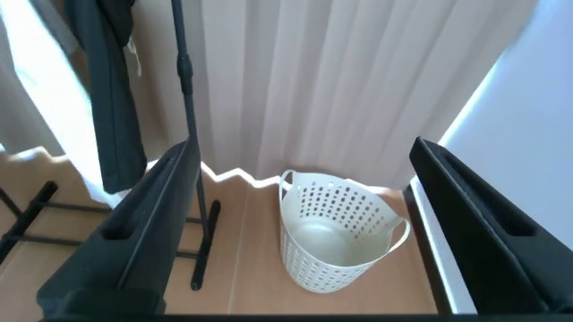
What is the depth value of the surface at (x=235, y=216)? Report lengths in centimetres. Digits only. Answer: 132.6
For this image, determine the depth of the surface at (x=228, y=268). Report lengths in centimetres. Digits only. Answer: 114.6
Find the distance between the surface at (x=166, y=139) and the camera. Report lengths in centimetres. Digits only. Answer: 136.2
Determine the distance from the surface at (x=235, y=216) to the surface at (x=166, y=139). Report lengths in centimetres. Digits only. Answer: 49.0
Estimate how far the surface at (x=12, y=265) lies from the surface at (x=228, y=268) in the physical scene. Report lengths in centimetres. Digits only. Answer: 81.2
How far does the surface at (x=172, y=80) sit from the surface at (x=252, y=278)? Report lengths in centimetres. Digits only. Answer: 84.2
Along the viewing direction, how far away is the surface at (x=12, y=265)? Report lengths in centimetres. Digits only. Answer: 106.5
Depth estimate for the surface at (x=252, y=278), please. Report lengths in centimetres. Digits only. Answer: 113.2
